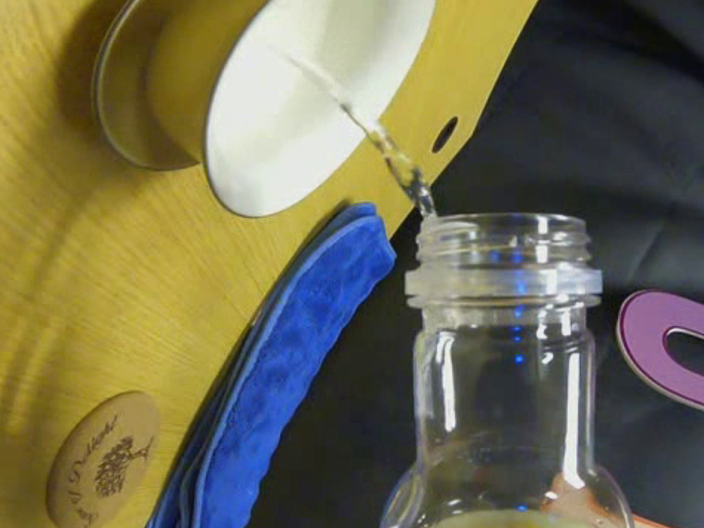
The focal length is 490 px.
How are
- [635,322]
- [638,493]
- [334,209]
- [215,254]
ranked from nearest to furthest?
[215,254] < [334,209] < [638,493] < [635,322]

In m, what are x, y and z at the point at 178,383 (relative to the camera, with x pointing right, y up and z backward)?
(-0.109, -0.072, -0.265)

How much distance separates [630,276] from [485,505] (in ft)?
2.08

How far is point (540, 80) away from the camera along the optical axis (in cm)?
67.7

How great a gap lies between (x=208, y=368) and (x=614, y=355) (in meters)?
0.50

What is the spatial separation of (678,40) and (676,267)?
1.354 ft

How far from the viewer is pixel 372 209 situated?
42.3 cm

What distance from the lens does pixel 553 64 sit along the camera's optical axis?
664mm

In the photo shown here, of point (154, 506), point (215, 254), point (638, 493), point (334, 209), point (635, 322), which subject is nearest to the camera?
point (215, 254)

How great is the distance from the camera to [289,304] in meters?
0.34

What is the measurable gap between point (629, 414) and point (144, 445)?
54.5 cm

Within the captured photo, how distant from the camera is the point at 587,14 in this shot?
22.91 inches

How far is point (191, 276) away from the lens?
0.758ft

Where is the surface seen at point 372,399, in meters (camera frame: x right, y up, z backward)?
(0.020, -0.177, -0.533)

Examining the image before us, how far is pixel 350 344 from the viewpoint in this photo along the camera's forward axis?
0.58 meters

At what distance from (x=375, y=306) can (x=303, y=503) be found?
289mm

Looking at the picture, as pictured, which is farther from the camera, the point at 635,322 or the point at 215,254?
the point at 635,322

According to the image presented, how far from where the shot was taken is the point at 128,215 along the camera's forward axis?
0.16 meters

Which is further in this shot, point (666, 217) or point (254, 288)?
point (666, 217)

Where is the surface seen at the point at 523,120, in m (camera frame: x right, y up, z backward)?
(0.254, 0.272, -0.701)

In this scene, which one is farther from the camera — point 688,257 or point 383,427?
point 688,257

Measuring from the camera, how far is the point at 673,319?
0.55 metres

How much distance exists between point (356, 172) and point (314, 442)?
0.34 meters
